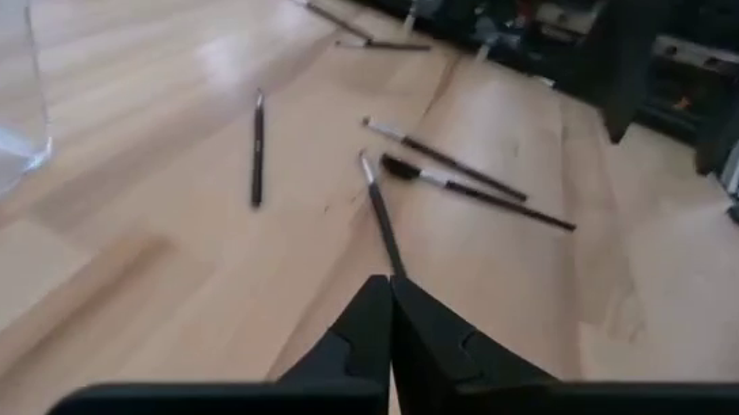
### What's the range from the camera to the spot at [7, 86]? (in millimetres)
Approximately 252 mm

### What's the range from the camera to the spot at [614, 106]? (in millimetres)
Approximately 224 mm

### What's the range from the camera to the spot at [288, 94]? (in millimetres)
Approximately 358 mm

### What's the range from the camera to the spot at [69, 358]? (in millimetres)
Approximately 151 mm

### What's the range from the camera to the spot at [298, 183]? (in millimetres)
Approximately 272 mm

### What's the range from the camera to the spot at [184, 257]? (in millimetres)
Approximately 202 mm

